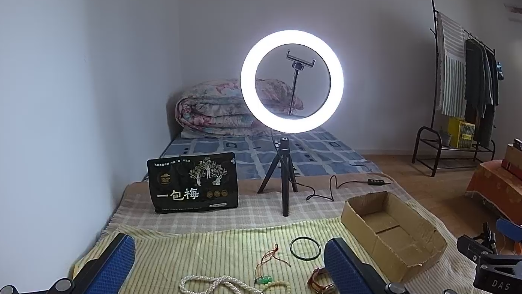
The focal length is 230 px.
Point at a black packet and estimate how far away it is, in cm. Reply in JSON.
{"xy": [185, 183], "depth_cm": 60.2}
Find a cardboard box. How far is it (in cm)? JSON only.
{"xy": [401, 242], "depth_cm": 42.0}
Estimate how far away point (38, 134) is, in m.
0.32
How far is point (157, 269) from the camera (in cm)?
41.8
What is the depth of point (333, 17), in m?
1.41
